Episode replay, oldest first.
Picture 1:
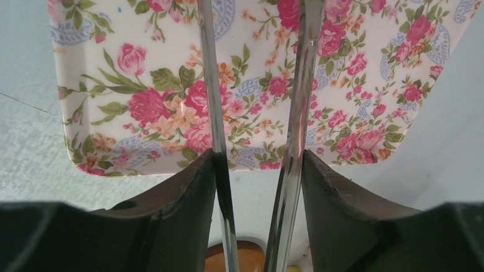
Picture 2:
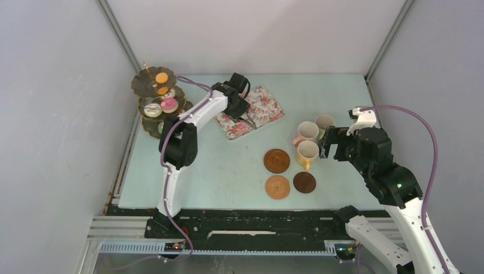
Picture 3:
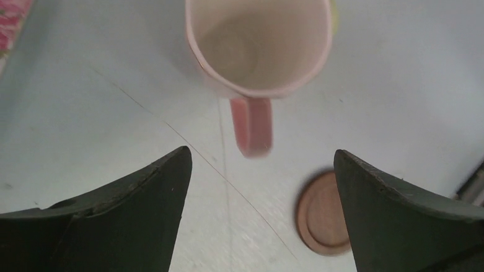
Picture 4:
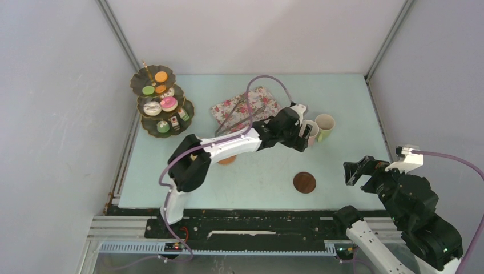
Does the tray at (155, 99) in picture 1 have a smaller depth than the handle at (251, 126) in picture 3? no
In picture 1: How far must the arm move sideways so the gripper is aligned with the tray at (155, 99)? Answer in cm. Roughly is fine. 7 cm to the left
